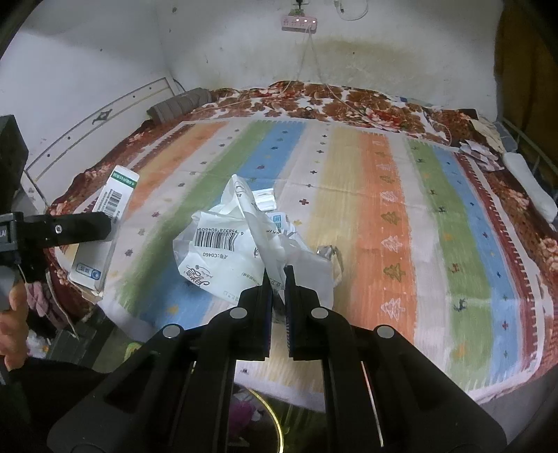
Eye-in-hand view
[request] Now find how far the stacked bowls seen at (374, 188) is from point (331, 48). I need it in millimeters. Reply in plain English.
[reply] I'd need a view that shows the stacked bowls, and this one doesn't.
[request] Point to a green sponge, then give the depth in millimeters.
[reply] I can't tell, because I don't see any green sponge.
[request] How much is the distance from point (448, 207) to point (275, 44), in millimeters? Reply in plain English.
[reply] My estimate is 1129 mm.
[request] Is point (277, 183) more distant from the camera than 750 mm? Write 1 for yes and 0 for no.
[reply] 0
